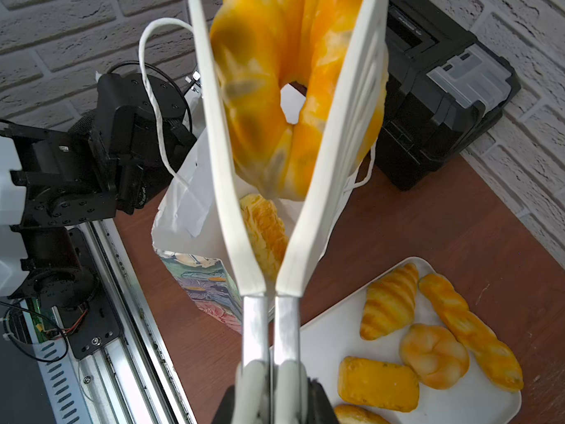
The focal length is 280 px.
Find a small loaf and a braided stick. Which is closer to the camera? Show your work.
Small loaf: pixel (377, 385), depth: about 39.3 cm
Braided stick: pixel (468, 331), depth: about 44.0 cm
Depths: 39.3 < 44.0
Closer: small loaf
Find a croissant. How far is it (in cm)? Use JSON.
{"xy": [390, 302], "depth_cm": 43.6}
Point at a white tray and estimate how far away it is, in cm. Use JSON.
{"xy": [452, 420], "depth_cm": 42.7}
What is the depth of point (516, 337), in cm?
48.2
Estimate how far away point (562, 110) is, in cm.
44.7
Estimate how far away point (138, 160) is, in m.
0.265
